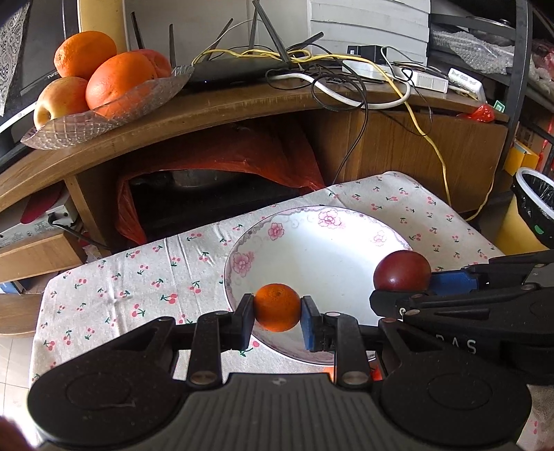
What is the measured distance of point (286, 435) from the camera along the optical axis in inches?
1.63

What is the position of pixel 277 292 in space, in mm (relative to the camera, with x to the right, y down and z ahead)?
(0, 29, 143)

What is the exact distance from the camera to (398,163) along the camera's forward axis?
0.384 meters

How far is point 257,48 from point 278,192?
33.0cm

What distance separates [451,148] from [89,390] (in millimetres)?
545

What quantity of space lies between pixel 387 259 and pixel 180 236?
0.232m

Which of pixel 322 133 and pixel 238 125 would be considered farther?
pixel 322 133

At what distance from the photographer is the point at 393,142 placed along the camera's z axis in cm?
35.5

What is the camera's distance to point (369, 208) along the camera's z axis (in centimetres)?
32.9

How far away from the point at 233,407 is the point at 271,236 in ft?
0.751

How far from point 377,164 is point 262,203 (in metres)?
0.194

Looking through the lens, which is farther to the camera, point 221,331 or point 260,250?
point 260,250

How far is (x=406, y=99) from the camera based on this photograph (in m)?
0.297

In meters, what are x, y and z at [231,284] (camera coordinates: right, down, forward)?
(-0.039, 0.038, 0.215)

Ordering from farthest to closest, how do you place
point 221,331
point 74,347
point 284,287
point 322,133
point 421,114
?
point 322,133, point 421,114, point 74,347, point 284,287, point 221,331

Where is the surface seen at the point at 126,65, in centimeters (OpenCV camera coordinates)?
(-15.0, -17.4, 18.0)

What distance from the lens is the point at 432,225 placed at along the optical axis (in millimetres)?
301

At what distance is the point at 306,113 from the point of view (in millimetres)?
507

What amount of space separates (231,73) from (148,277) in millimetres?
306

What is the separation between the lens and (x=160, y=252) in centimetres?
27.4

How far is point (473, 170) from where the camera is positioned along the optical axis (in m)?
0.430

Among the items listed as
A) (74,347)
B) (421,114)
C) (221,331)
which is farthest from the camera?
(421,114)

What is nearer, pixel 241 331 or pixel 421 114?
pixel 241 331
